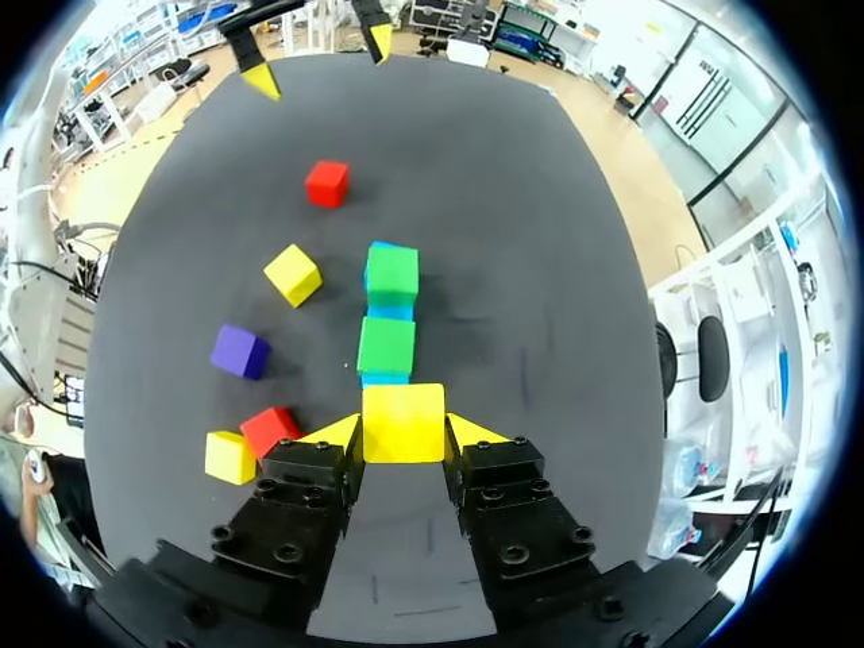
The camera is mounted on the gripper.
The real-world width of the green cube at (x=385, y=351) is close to 0.03m.
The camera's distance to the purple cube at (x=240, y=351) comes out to 0.17m.
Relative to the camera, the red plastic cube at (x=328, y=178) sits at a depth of 0.22m.
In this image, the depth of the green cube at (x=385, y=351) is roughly 0.15m.
